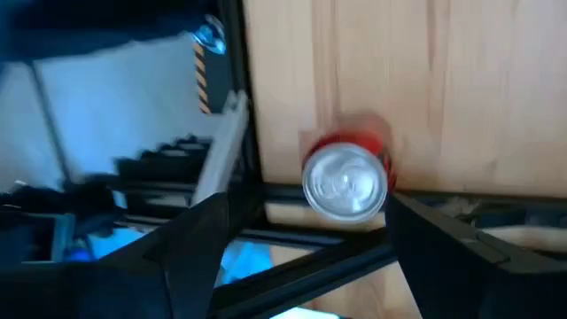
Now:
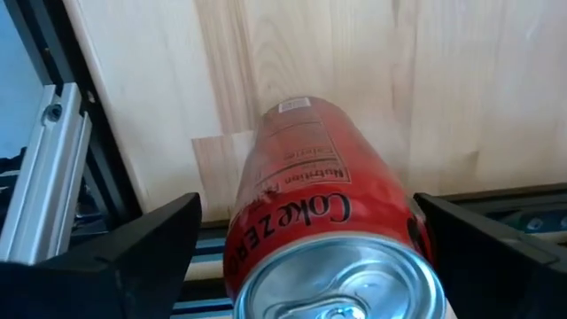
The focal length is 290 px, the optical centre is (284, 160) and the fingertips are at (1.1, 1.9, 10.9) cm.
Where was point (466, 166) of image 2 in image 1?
[486, 171]
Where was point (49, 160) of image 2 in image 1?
[228, 131]
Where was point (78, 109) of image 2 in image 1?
[244, 107]
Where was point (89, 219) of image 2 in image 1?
[234, 173]
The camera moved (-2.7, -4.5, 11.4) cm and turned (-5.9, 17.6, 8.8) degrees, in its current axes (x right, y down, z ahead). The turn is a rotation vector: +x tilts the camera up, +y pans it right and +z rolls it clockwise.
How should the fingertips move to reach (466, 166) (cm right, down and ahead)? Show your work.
In image 1: (486, 171)
Lens distortion: small
Without the rotation = (486, 171) rotated by (5.9, -17.6, -8.8) degrees = (372, 121)
Parallax in x = 372 - 466 = -94 px
Pixels from centre = 372 - 284 = 88 px
Depth = (focal length * move right - pixels from centre * move ahead) / parallax = (290 * (-2.7) - 88 * 11.4) / (-94) = (-783 - 1003.2) / (-94) = -1786.2 / (-94) = 19.0 cm
Right of the camera = (x - centre x) * depth / focal length = (466 - 284) * 19.0 / 290 = 11.9 cm
Down from the camera = (y - centre y) * depth / focal length = (166 - 160) * 19.0 / 290 = 0.4 cm
From the fingertips = (right, down, depth) - fingertips = (11.9, 0.4, 19.0) - (1.1, 1.9, 10.9) = (10.8, -1.5, 8.1) cm
Between the fingers? no
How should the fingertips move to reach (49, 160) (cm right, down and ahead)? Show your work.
In image 1: (228, 131)
Lens distortion: too large to triangulate
Depth by eye: about 15.6 cm
Right of the camera: about -12.8 cm
Down from the camera: about 0.0 cm
From the fingertips = (right, down, depth) - fingertips = (-12.8, 0.0, 15.6) - (1.1, 1.9, 10.9) = (-13.9, -1.9, 4.7) cm
Between the fingers? no
